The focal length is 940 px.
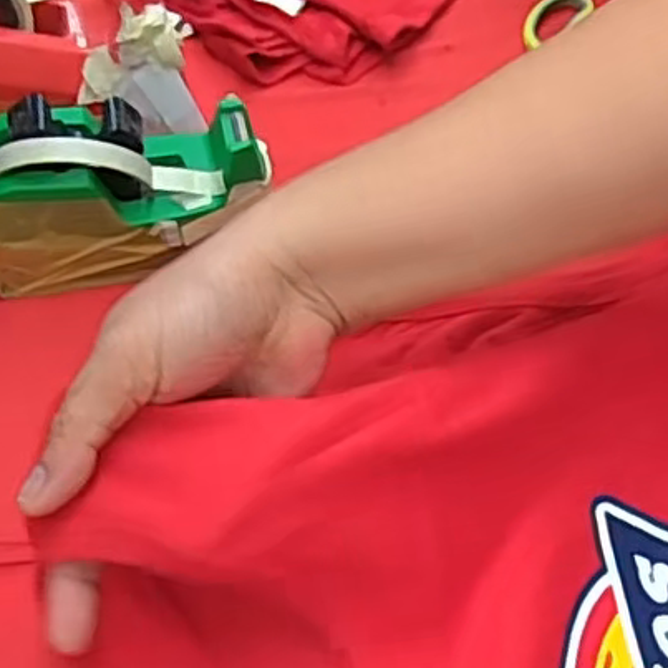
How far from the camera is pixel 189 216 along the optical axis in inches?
20.16

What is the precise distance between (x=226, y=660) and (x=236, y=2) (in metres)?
0.420

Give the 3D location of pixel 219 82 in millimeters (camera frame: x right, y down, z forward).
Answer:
(-74, -164, 628)

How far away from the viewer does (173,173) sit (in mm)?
506

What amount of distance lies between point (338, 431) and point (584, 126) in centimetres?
14.7

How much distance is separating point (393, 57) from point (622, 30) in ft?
0.938

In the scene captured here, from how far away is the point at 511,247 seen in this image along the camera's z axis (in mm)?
371

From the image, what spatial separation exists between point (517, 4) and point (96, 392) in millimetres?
462

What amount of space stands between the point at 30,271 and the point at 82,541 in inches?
8.80

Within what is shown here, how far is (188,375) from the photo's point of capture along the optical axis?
0.340 metres

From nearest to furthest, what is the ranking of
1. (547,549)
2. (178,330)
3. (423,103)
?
(178,330) < (547,549) < (423,103)

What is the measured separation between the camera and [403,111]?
1.974ft

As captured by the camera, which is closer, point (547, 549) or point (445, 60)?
point (547, 549)

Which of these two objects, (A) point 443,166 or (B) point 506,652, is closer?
(A) point 443,166

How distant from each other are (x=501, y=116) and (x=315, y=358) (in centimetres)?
11.7

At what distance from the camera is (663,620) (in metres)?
0.424

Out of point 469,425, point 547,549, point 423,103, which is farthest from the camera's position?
point 423,103

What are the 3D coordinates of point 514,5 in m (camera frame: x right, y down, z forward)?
(0.125, -0.225, 0.660)

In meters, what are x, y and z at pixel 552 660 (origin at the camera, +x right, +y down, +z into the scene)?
(0.095, 0.142, 0.402)

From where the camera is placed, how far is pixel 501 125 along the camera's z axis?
1.176 ft

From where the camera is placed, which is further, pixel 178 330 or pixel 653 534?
pixel 653 534

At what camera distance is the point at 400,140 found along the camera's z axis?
0.372m

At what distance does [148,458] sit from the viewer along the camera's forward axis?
341 mm
